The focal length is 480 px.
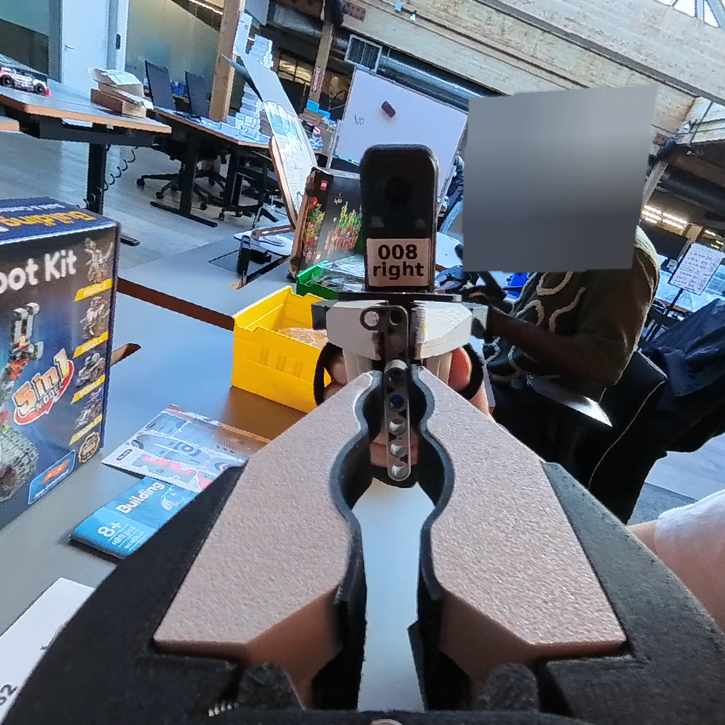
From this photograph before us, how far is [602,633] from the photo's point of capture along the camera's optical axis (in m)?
0.06

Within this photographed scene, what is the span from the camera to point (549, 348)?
106.5cm

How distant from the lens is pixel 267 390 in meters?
0.67

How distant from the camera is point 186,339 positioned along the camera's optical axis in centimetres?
76.9

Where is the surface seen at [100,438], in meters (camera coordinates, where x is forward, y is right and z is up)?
(0.478, -0.248, -0.079)

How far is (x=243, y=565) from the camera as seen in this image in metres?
0.07

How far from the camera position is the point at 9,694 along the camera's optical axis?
27.7 centimetres

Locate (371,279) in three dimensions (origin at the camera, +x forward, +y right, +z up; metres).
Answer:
(0.315, 0.008, 0.050)

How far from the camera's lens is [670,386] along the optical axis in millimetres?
1148

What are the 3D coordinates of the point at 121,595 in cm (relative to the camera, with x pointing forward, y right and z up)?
(7.0, -3.5, -3.5)

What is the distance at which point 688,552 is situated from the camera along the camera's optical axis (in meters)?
0.39

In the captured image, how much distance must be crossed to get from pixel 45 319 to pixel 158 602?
34.5 centimetres

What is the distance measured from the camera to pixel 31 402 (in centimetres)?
36.3
